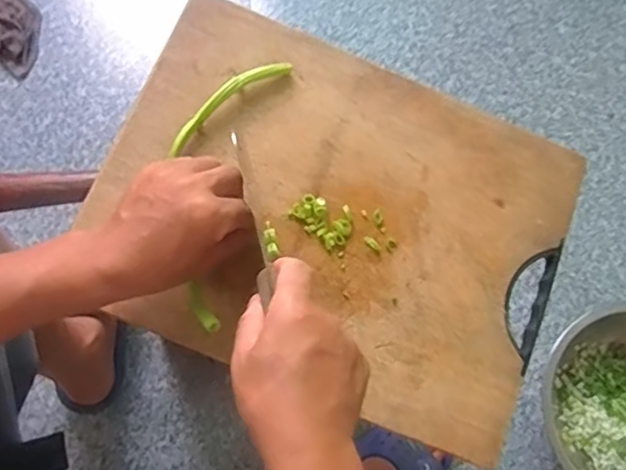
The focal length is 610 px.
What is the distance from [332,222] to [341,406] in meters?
0.189

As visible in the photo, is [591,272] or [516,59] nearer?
[591,272]

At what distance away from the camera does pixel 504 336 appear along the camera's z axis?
0.531 m

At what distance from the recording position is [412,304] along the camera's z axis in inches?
20.58

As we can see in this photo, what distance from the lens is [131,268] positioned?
1.344 feet

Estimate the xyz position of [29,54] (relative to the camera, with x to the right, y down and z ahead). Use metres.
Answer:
(-0.447, -0.284, 0.958)

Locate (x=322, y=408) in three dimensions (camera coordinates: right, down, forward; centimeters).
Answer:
(0.6, 10.2, 36.2)

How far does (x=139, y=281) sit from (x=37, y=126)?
0.640 meters

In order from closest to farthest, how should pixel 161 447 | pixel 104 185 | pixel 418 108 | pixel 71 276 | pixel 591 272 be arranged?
pixel 71 276, pixel 104 185, pixel 418 108, pixel 161 447, pixel 591 272

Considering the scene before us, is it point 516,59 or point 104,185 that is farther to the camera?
point 516,59

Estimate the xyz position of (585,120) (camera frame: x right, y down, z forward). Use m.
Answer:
(0.438, -0.184, 0.998)

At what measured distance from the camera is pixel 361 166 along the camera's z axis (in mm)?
541

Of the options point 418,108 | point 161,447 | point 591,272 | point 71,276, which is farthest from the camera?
point 591,272

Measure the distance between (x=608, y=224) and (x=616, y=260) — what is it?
0.056 meters

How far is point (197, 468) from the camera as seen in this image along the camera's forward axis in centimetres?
82.2

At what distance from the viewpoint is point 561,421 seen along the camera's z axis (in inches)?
33.82

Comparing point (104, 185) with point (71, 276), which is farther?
point (104, 185)

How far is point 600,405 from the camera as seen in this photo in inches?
34.02

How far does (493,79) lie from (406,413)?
683 millimetres

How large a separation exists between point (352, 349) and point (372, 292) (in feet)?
0.417

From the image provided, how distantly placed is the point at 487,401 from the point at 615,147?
0.636m

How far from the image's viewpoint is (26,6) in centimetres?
99.9

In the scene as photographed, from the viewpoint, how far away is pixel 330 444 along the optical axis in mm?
354
